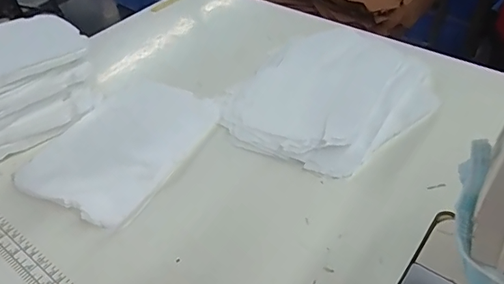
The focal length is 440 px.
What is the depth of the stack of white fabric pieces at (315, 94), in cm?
49.6
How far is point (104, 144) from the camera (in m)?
0.458
